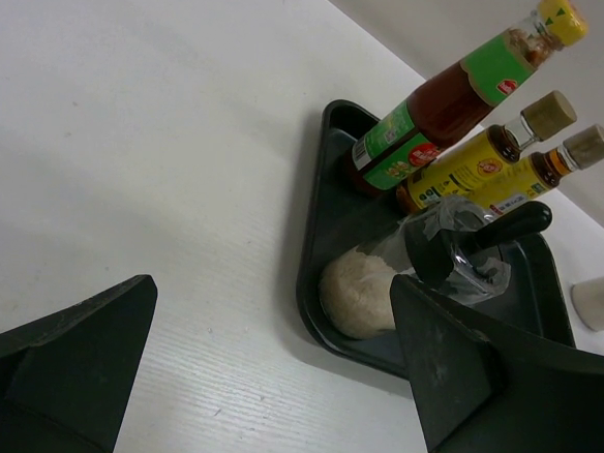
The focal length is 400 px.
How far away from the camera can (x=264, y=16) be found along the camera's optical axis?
0.409 metres

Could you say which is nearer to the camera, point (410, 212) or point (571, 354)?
point (571, 354)

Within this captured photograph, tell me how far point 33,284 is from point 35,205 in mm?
45

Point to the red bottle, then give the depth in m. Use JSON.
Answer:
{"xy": [426, 110], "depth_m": 0.303}

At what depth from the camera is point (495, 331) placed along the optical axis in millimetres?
91

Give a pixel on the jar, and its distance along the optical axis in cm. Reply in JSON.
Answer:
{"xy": [364, 291], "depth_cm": 26.6}

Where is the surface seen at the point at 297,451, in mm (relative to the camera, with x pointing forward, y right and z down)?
(233, -3, 133)

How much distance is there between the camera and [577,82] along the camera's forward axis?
548mm

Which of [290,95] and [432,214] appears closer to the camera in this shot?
[432,214]

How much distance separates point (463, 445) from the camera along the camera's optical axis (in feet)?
0.297

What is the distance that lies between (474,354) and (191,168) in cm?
23.3

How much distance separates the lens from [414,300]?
0.412 ft

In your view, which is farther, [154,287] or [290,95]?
[290,95]

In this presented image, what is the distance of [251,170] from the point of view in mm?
309

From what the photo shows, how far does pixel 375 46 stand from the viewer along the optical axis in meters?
0.520

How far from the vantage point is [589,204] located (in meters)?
0.708

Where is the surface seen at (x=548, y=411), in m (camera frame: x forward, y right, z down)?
(0.061, 0.037, 0.028)

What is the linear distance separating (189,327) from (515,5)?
52.0 cm

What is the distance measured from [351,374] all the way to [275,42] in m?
0.314
